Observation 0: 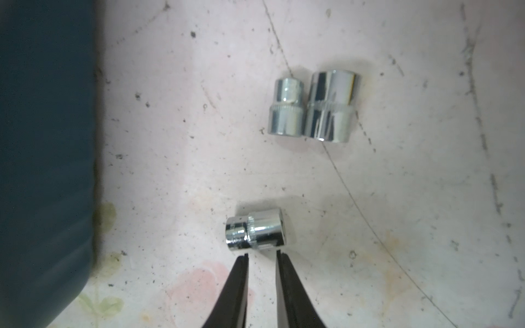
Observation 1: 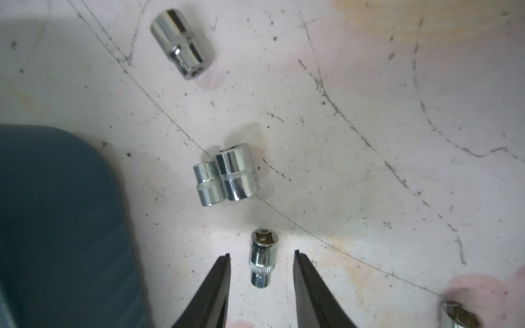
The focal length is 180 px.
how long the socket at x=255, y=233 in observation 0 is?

About 0.032 m.

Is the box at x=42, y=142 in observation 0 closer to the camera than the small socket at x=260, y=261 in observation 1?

Yes.

